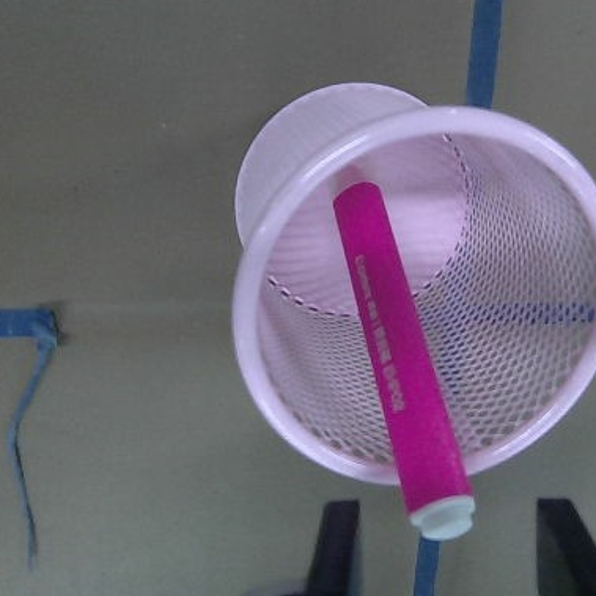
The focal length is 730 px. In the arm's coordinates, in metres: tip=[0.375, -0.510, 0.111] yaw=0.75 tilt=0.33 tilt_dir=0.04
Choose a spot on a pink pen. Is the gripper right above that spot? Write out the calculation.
Pink pen: pixel (425, 445)
Spot straight below the gripper: (441, 530)
Error right in the picture ≈ 0.000 m
Error up in the picture ≈ 0.015 m
Picture right, in the arm's axes = (cos(yaw), sin(yaw)) = (cos(0.75), sin(0.75)) = (0.732, 0.682)
Picture up, in the arm's axes = (-sin(yaw), cos(yaw)) = (-0.682, 0.732)
Move = error right * picture right + error up * picture up = 0.000 * (0.732, 0.682) + 0.015 * (-0.682, 0.732) = (-0.010, 0.011) m
Target = tip + move = (0.375, -0.510) + (-0.010, 0.011) = (0.365, -0.499) m
Length of the move = sqrt((-0.010)^2 + 0.011^2) = 0.015 m
Lined up (within 0.02 m)? 0.015 < 0.02, so yes
